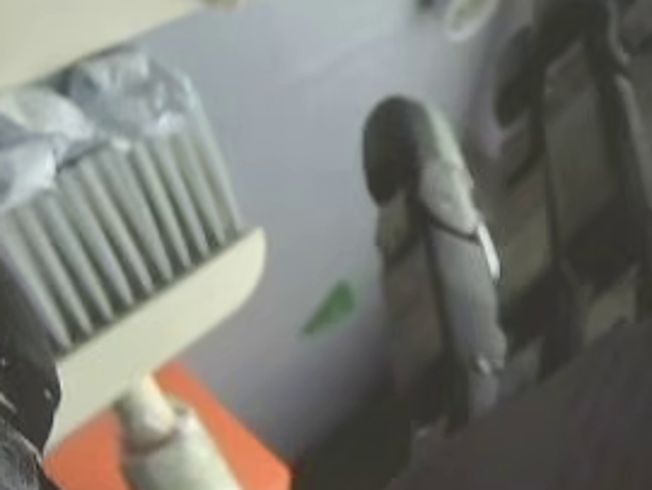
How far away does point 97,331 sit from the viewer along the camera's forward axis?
353mm

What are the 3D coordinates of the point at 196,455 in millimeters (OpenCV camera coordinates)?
(-58, 98, 398)

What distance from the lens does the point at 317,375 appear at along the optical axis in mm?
759

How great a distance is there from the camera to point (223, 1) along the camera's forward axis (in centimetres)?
30.5

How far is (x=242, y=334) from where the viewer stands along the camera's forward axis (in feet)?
1.858

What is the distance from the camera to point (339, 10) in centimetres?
38.7

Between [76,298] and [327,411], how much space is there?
559 millimetres

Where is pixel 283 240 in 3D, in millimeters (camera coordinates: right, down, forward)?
(-25, -3, 516)

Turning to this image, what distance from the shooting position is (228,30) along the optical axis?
34.5 centimetres

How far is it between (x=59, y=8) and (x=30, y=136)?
4.1cm

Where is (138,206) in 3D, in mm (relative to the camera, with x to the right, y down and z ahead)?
(-73, -16, 350)

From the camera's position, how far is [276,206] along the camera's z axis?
0.477m

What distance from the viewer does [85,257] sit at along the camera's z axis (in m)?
0.341

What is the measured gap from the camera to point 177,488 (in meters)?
0.396
